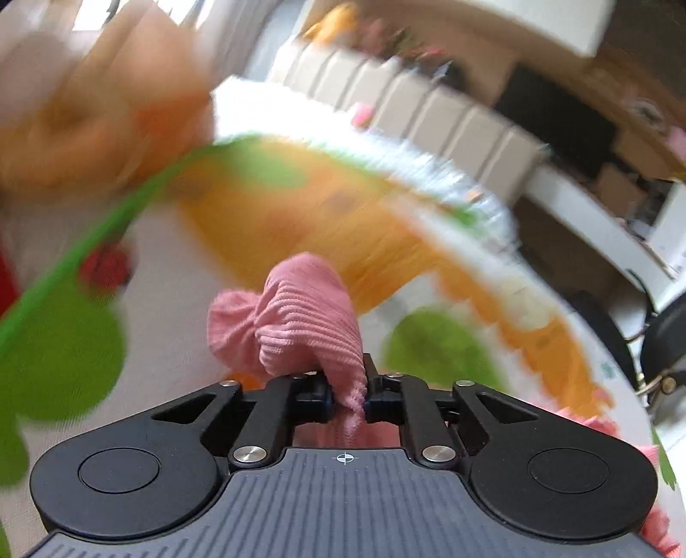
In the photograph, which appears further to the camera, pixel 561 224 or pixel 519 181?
pixel 561 224

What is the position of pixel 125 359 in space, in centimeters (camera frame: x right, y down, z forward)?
(-11.6, 3.8, 13.8)

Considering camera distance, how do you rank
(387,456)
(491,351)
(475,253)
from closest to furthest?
(387,456) < (491,351) < (475,253)

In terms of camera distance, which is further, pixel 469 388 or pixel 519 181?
pixel 519 181

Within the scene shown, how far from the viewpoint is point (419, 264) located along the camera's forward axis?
0.305 metres

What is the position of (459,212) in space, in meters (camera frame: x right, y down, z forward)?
(0.254, -0.164, 0.681)

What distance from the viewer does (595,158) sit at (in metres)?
1.193

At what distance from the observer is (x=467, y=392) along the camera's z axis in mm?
89

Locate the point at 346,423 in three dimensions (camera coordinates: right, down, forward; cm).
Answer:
(0.0, 4.7, 10.4)

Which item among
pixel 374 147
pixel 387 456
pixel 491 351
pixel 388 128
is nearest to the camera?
pixel 387 456

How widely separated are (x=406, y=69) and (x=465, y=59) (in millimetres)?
460

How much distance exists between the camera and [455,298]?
0.302m

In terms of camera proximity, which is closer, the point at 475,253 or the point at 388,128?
the point at 475,253

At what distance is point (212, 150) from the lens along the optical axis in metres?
0.279

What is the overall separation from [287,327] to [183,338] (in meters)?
0.088

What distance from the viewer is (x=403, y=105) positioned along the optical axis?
1.238m

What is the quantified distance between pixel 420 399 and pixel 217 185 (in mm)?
232

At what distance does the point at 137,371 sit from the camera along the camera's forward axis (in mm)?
139

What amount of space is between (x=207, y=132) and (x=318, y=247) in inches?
8.51

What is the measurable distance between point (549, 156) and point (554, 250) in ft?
1.845

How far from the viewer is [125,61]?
0.201m

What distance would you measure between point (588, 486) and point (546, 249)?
1.875 m

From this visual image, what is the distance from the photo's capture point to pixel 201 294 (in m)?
0.185
